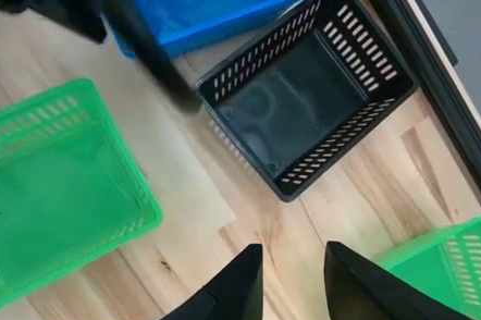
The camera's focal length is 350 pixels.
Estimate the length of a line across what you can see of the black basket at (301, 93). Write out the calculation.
Real span: about 11.5 cm
Edge pixels: (263, 34), (355, 143)
Apparent span = sqrt((355 - 263)^2 + (143 - 34)^2) = 143 px
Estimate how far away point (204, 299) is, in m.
0.068
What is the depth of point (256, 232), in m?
0.323
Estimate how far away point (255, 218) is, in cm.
32.4
